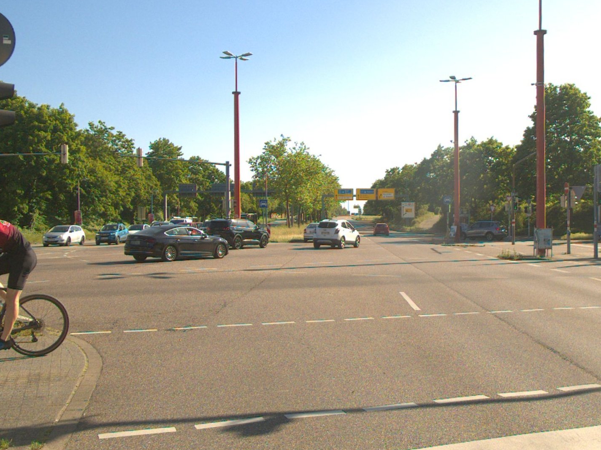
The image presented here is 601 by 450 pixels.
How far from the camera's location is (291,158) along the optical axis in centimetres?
7978

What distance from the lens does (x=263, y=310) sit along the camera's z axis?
40.0ft

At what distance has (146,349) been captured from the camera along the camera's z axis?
8.69 m

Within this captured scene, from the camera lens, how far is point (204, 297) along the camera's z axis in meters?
14.0

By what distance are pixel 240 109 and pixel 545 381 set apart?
4320cm

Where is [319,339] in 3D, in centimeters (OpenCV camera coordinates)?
(26, 148, 925)

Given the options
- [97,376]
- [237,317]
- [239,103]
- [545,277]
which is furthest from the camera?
[239,103]

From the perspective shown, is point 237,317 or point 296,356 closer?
point 296,356

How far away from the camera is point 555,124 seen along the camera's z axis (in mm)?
65306

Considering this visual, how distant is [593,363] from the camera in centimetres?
750

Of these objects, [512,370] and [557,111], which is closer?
[512,370]

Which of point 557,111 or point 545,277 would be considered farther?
point 557,111

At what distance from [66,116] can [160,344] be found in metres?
62.2

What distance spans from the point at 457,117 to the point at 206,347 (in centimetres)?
4879

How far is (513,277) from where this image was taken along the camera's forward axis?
63.0 ft

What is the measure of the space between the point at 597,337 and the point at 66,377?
270 inches

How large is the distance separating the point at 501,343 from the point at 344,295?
581 cm

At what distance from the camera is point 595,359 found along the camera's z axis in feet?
25.5

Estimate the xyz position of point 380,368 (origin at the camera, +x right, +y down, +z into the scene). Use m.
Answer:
(0.87, 1.50, 7.46)

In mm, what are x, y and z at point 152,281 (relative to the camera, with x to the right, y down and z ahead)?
(-3804, 1393, 17887)

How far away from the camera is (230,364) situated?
7.62 meters

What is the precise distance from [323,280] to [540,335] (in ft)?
29.7

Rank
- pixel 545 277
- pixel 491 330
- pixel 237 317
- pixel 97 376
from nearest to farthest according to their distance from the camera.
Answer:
1. pixel 97 376
2. pixel 491 330
3. pixel 237 317
4. pixel 545 277
